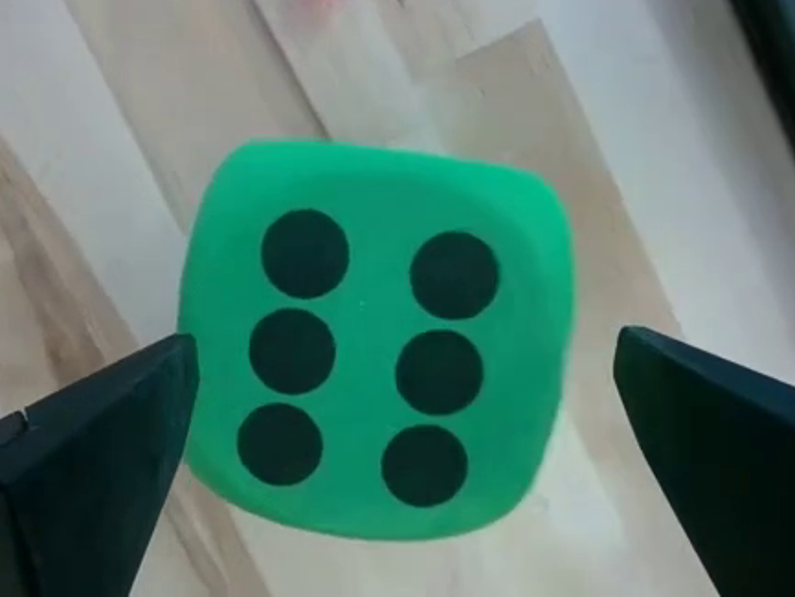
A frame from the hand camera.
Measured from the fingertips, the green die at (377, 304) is 0.014 m away.
